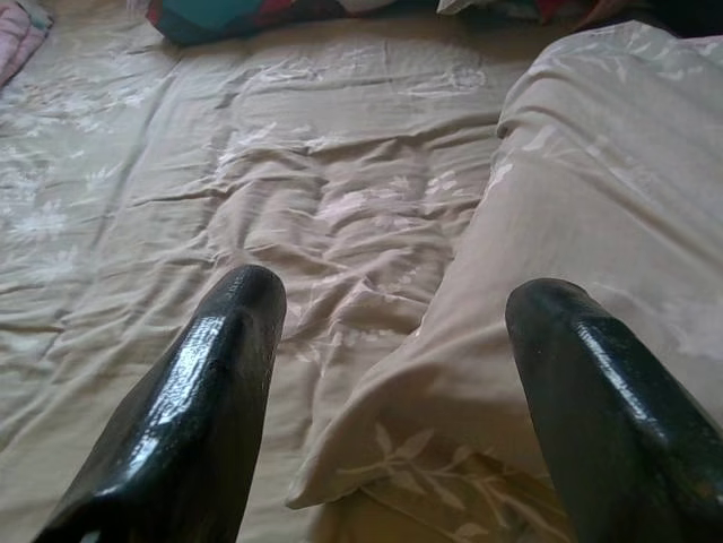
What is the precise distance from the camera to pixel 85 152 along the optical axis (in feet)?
2.44

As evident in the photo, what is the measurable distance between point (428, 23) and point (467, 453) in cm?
84.3

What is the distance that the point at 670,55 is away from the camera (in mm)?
514

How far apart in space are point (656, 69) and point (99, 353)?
26.44 inches

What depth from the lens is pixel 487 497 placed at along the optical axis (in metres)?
0.31

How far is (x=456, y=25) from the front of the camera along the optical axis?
2.873ft

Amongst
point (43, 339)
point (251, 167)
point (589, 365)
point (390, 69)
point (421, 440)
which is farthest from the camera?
point (390, 69)

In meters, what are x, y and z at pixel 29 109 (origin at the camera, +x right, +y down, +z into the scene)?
(-0.631, -0.307, 0.855)

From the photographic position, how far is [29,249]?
0.60m

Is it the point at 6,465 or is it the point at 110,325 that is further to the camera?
the point at 110,325

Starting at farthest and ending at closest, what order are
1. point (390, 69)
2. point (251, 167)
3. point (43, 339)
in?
point (390, 69), point (251, 167), point (43, 339)

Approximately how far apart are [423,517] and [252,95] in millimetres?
717

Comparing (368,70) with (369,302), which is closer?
(369,302)

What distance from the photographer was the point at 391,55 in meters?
0.83

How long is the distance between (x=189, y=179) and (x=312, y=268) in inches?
10.95

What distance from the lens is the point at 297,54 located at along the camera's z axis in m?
0.88

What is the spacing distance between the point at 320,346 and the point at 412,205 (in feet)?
0.77

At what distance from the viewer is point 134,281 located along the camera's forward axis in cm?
53.9

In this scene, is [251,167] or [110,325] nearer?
[110,325]

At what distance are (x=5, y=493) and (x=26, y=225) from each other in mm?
391

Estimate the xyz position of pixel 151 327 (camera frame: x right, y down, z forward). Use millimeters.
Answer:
(-228, 58, 487)

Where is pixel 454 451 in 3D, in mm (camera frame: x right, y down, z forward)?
(61, 122, 314)

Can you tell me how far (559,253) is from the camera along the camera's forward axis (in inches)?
13.70
